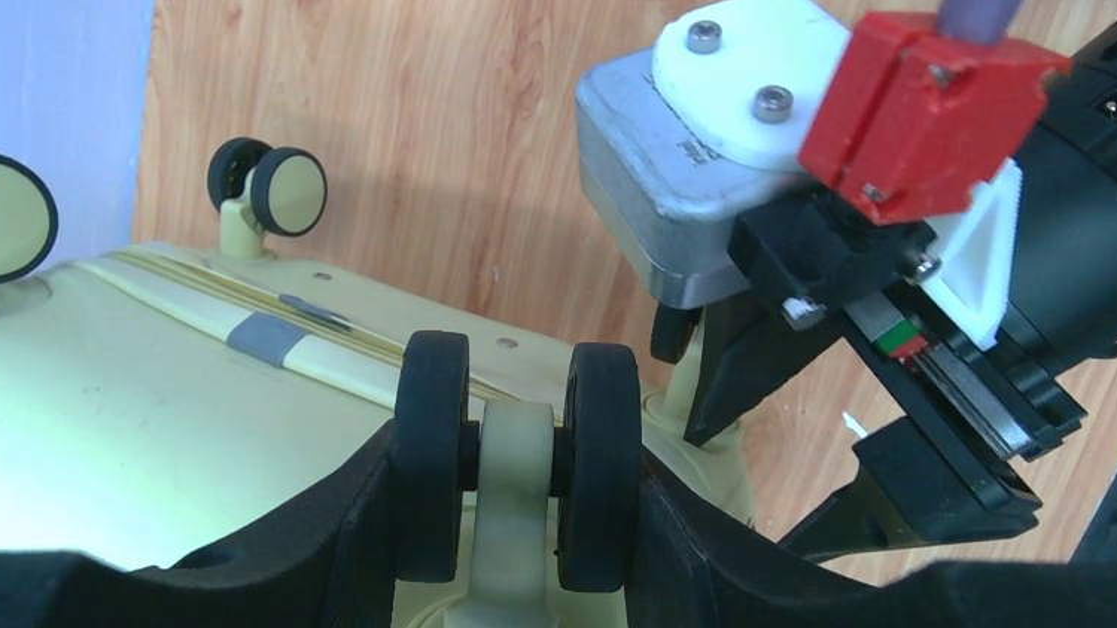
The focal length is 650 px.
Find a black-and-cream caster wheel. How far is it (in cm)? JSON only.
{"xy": [434, 448], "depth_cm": 11.6}
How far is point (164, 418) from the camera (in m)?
0.247
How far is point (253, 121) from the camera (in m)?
0.489
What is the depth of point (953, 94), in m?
0.063
